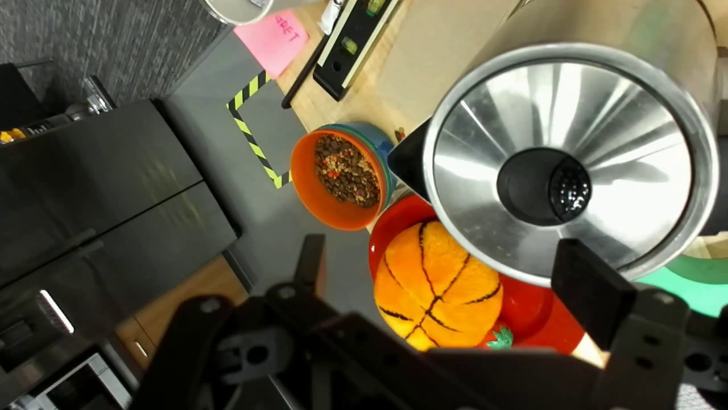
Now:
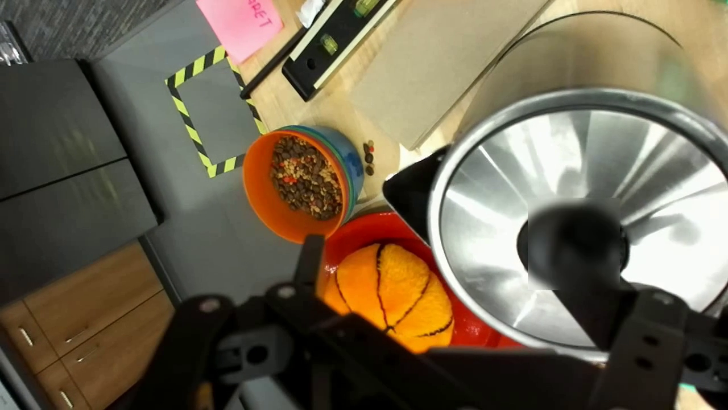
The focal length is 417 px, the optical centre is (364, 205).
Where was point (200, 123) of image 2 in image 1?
[262, 139]
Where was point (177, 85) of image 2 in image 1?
[237, 107]
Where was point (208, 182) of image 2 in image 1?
[276, 193]
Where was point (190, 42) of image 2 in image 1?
[242, 66]
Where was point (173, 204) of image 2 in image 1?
[248, 217]
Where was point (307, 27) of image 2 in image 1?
[328, 34]
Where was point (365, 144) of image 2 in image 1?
[396, 132]
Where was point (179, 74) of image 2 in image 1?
[237, 97]
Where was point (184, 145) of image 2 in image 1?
[250, 161]
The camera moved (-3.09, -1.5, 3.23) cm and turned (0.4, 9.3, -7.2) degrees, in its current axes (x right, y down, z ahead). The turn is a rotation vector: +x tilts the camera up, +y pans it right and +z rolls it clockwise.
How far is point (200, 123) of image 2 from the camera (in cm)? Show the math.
In image 1: (262, 139)
Lens distortion: small
With the camera's turn undone = (262, 139) rotated by (-0.4, -9.3, 7.2) degrees = (197, 121)
Disparity in x = 197 − 200 = -3 px, too small to triangulate
Depth by eye ≈ 189.5 cm
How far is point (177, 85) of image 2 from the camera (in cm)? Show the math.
In image 1: (237, 107)
Lens distortion: small
With the camera's turn undone = (237, 107) rotated by (-0.4, -9.3, 7.2) degrees = (173, 83)
Disparity in x = 173 − 177 = -4 px, too small to triangulate
Depth by eye ≈ 185.9 cm
